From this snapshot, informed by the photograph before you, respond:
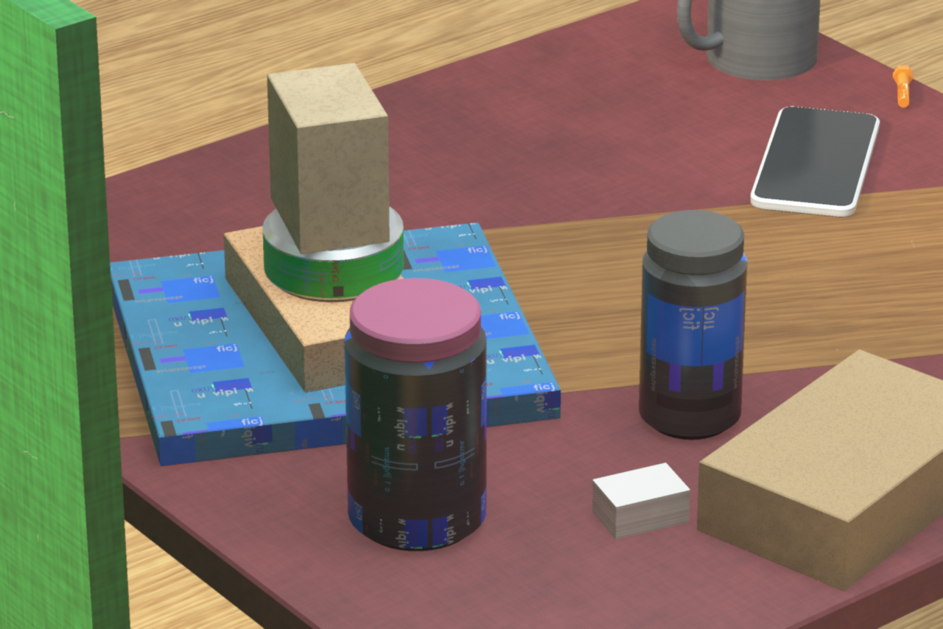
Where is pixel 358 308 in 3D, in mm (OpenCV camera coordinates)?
(-62, -3, 2029)

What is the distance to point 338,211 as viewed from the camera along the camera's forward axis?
2.177 metres

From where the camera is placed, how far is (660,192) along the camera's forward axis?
8.030 feet

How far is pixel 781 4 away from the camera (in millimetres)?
2569

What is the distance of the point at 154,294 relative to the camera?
228.2cm

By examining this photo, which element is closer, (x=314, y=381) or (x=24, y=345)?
(x=24, y=345)

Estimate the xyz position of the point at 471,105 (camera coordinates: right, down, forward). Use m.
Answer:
(0.000, -0.145, 2.562)

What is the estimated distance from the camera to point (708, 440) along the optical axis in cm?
217.2

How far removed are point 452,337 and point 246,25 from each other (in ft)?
7.334

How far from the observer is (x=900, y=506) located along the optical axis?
205.3cm

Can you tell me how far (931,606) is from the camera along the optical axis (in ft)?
10.388

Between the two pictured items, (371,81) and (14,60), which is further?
(371,81)

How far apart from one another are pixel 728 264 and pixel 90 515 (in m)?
0.589

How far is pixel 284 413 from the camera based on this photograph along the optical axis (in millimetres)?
2158

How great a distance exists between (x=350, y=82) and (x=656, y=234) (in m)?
0.212

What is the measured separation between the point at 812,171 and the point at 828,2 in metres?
1.826

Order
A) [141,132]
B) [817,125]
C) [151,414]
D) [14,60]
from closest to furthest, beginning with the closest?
[14,60] → [151,414] → [817,125] → [141,132]

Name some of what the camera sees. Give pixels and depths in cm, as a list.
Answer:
- jar [692, 325]: 212.7 cm
